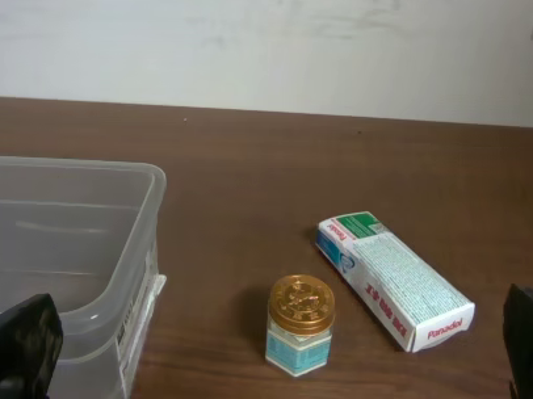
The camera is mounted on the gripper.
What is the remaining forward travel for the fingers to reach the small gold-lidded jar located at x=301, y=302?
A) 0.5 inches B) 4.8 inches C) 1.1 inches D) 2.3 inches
B
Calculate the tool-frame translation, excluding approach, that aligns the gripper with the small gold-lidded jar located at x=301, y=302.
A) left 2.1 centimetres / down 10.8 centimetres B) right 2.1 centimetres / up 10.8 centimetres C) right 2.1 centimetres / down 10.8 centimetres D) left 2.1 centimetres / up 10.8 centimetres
C
